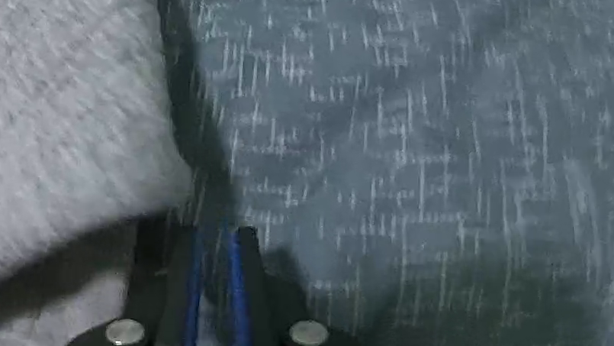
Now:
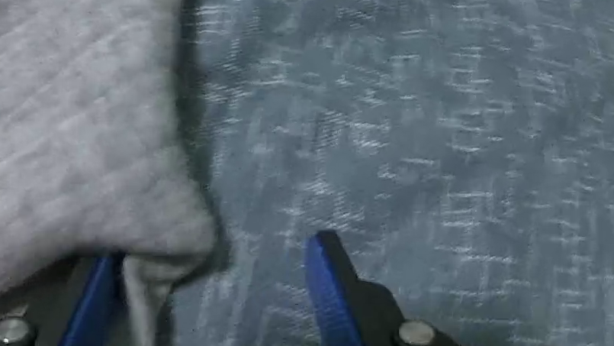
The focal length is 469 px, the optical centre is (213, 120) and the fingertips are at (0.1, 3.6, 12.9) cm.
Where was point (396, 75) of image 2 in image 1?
[321, 7]
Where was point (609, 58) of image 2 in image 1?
out of view
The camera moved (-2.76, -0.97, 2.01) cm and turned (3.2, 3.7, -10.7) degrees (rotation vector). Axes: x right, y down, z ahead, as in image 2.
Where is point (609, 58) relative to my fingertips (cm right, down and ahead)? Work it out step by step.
In image 1: out of view, so can't triangulate
Depth ≈ 15.1 cm
Right of the camera ≈ 17.6 cm
Down from the camera ≈ -2.8 cm
From the fingertips = (right, down, depth) − fingertips = (17.6, -2.8, 15.1) − (0.1, 3.6, 12.9) = (17.5, -6.4, 2.2) cm
Between the fingers? no
